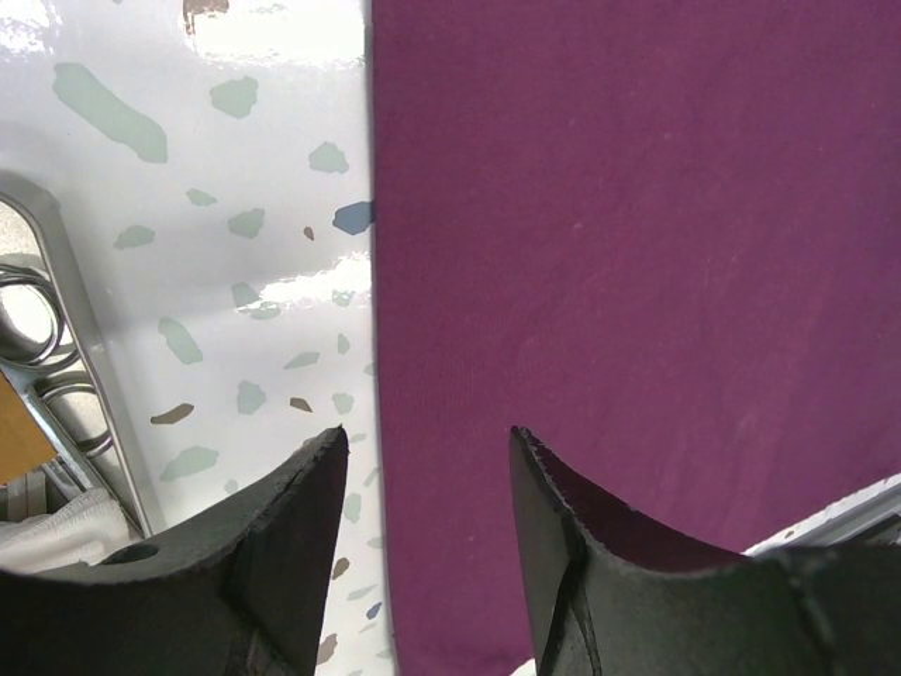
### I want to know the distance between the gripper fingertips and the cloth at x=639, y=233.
16.3 cm.

